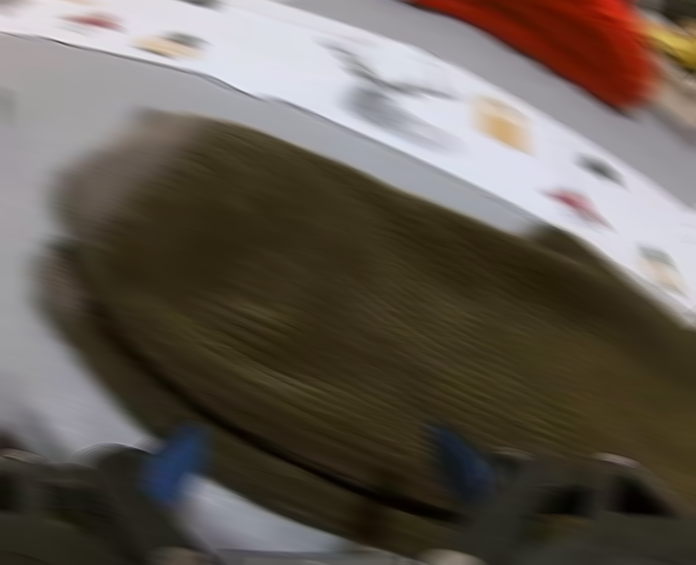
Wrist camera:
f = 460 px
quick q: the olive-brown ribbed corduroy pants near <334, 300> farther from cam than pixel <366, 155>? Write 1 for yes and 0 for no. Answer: 0
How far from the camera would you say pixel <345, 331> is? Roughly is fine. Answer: 238mm
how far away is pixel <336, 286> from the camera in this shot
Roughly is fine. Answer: 252mm
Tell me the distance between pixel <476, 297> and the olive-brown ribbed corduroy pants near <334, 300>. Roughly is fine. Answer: 108mm
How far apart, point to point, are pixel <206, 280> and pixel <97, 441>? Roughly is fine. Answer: 94mm
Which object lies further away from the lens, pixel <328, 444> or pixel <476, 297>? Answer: pixel <476, 297>
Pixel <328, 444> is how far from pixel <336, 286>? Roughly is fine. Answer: 90mm
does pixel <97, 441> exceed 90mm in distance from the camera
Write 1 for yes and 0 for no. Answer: 1
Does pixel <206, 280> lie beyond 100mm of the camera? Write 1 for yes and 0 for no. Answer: 1
